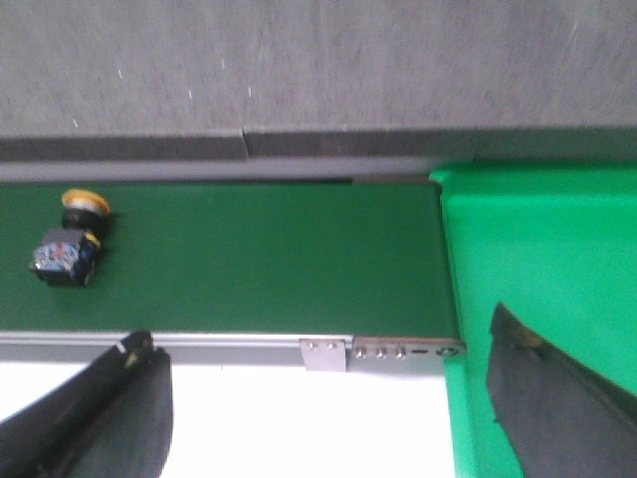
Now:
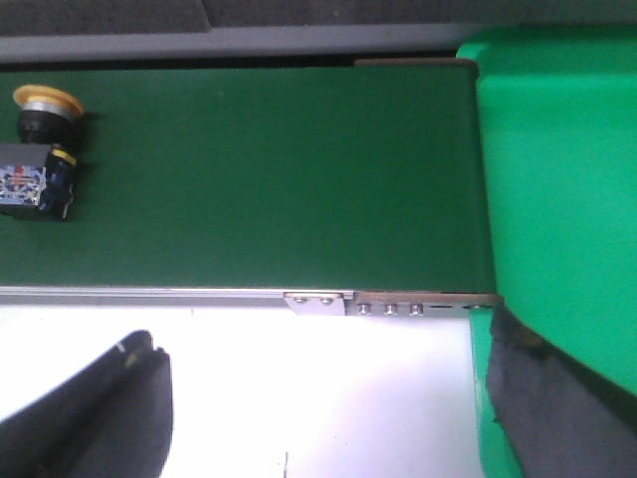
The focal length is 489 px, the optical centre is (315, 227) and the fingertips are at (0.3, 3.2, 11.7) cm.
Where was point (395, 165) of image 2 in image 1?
[381, 248]
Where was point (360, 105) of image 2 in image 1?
[355, 208]
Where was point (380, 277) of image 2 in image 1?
[372, 326]
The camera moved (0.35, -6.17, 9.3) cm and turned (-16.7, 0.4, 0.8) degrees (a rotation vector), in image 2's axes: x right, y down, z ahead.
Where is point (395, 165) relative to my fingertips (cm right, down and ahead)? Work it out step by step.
Match in image 1: (381, 248)
Lens distortion: small
Corrected for the turn = (381, 248) rotated by (16.7, -0.4, -0.8) degrees = (379, 102)
Shift in y = 102 - 165 = -63 px
Pixels from centre = 102 - 227 = -125 px
Depth = (focal length * move down - pixels from centre * move ahead) / shift = (489 * (-6.17) - (-125) * 9.3) / (-63) = (-3017.13 - (-1162.5)) / (-63) = -1854.63 / (-63) = 29.4 cm
Right of the camera = (x - centre x) * depth / focal length = (395 - 315) * 29.4 / 489 = 4.8 cm
Down from the camera = (y - centre y) * depth / focal length = (165 - 227) * 29.4 / 489 = -3.7 cm
Offset = (right, down, depth) - fingertips = (4.8, -3.7, 29.4) - (0.3, 3.2, 11.7) = (4.5, -6.9, 17.7) cm
Between the fingers? no
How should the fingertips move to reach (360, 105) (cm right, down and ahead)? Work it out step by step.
Match in image 1: (355, 208)
Lens distortion: small
Corrected for the turn = (355, 208) rotated by (16.7, -0.4, -0.8) degrees = (352, 59)
Shift in y = 59 - 105 = -46 px
Pixels from centre = 59 - 227 = -168 px
Depth = (focal length * move down - pixels from centre * move ahead) / shift = (489 * (-6.17) - (-168) * 9.3) / (-46) = (-3017.13 - (-1562.4)) / (-46) = -1454.73 / (-46) = 31.6 cm
Right of the camera = (x - centre x) * depth / focal length = (360 - 315) * 31.6 / 489 = 2.9 cm
Down from the camera = (y - centre y) * depth / focal length = (105 - 227) * 31.6 / 489 = -7.9 cm
Offset = (right, down, depth) - fingertips = (2.9, -7.9, 31.6) - (0.3, 3.2, 11.7) = (2.6, -11.1, 19.9) cm
Between the fingers? no
